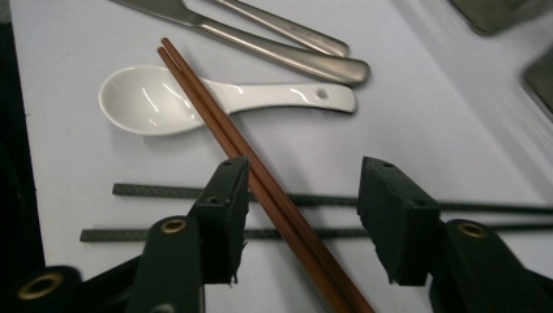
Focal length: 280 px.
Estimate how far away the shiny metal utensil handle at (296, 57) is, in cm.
17.2
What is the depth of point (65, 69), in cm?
18.2
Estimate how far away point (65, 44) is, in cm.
19.0
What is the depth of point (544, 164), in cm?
13.8
